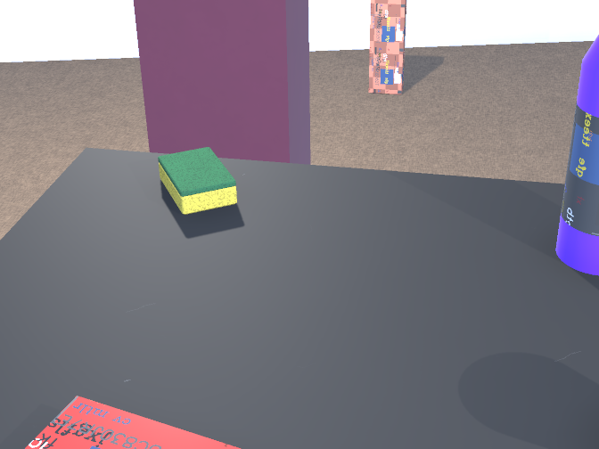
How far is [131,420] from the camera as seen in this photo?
0.666 meters

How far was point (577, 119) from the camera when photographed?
0.816 m

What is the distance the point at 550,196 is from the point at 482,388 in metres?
0.327

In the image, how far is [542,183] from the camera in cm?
101.0

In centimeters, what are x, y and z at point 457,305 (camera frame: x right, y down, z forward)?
(13.7, 7.0, 81.9)

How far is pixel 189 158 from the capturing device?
1.017 m

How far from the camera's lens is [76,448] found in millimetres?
642

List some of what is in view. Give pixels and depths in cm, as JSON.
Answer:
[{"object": "sponge", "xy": [197, 180], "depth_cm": 97.1}]

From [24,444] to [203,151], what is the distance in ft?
1.433

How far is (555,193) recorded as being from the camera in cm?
99.0

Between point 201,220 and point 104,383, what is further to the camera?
point 201,220

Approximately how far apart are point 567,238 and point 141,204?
0.429m

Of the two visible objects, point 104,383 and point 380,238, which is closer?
point 104,383

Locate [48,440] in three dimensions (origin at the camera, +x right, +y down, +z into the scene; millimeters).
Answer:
(-174, 150, 649)

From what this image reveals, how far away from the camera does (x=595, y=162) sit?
80.8 cm

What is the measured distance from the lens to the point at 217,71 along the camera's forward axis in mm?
2122

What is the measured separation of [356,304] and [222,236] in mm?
173
